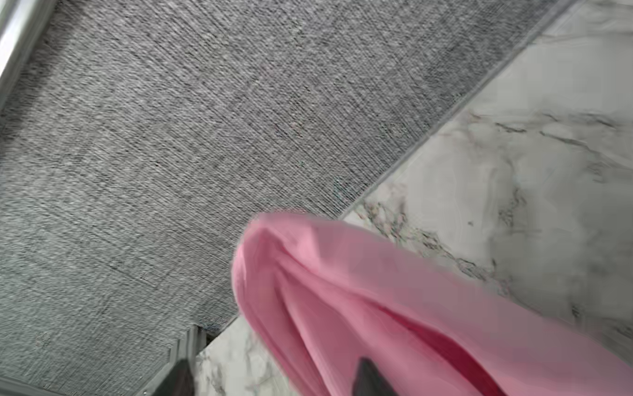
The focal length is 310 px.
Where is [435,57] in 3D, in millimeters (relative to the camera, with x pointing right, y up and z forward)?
(143, 162, 408)

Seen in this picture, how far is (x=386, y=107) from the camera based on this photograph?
16.73 inches

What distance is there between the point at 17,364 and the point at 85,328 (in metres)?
0.146

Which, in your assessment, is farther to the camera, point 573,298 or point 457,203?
point 457,203

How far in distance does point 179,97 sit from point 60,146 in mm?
152

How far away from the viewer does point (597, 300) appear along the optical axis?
0.699 ft

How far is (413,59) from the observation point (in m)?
0.402

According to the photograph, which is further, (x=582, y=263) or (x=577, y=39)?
(x=577, y=39)

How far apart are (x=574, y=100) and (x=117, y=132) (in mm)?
451

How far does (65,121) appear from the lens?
32.4 cm

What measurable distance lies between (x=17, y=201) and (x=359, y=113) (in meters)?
0.451

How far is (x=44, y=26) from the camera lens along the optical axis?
27.5 cm

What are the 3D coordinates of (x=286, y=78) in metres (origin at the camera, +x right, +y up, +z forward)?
(-0.038, 0.134, 0.372)

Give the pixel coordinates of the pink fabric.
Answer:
(471, 340)

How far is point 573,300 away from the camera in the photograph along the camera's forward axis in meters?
0.220

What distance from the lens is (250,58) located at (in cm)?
35.0

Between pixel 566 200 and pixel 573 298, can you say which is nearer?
pixel 573 298

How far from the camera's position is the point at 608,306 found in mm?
208
